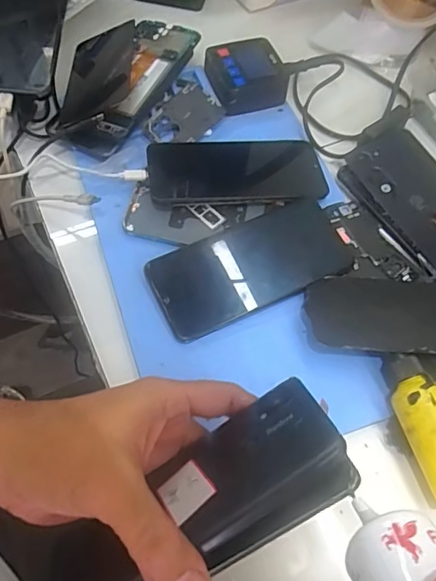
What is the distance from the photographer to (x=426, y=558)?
17.8 centimetres

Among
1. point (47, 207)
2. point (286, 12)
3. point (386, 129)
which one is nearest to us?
point (47, 207)

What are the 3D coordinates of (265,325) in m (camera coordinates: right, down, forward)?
(0.036, 0.027, 0.391)

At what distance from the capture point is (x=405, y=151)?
0.475 metres

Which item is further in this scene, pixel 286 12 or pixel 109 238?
pixel 286 12

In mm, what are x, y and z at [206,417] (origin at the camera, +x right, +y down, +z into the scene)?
(-7, 73, 292)

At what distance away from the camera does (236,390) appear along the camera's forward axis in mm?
293

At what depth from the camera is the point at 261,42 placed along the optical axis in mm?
501

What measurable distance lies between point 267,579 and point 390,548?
173mm

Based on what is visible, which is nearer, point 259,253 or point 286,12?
point 259,253

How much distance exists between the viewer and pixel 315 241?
41.9 centimetres

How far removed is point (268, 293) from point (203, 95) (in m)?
0.207

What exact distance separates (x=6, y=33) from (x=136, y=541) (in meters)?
0.698

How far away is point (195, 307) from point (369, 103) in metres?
0.296

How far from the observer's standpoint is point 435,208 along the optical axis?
44.8cm

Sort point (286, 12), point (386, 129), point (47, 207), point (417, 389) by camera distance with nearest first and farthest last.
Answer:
point (417, 389)
point (47, 207)
point (386, 129)
point (286, 12)

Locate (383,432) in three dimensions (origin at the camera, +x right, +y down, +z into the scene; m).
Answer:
(0.117, 0.100, 0.367)

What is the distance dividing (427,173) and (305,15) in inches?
11.09

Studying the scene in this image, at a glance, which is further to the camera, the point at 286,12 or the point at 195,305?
the point at 286,12

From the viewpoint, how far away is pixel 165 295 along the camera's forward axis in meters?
0.383

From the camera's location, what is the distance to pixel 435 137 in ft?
1.690

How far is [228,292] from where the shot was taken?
1.270 ft

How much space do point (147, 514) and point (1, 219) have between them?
16.26 inches
